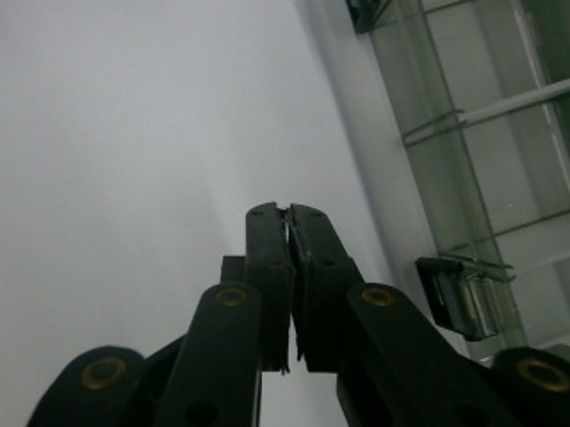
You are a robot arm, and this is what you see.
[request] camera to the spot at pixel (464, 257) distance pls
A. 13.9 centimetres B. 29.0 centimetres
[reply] A. 13.9 centimetres
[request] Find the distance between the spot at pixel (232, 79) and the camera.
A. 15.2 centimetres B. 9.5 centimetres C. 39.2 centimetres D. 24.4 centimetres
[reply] A. 15.2 centimetres
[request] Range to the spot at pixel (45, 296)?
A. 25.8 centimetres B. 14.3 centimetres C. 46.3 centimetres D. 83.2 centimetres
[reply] B. 14.3 centimetres
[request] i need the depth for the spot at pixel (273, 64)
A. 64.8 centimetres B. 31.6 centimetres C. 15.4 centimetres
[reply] C. 15.4 centimetres
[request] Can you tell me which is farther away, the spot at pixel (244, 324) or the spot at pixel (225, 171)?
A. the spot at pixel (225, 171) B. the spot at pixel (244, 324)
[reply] A. the spot at pixel (225, 171)
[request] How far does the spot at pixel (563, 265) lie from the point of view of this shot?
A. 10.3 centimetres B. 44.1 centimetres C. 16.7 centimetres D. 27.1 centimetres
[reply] C. 16.7 centimetres
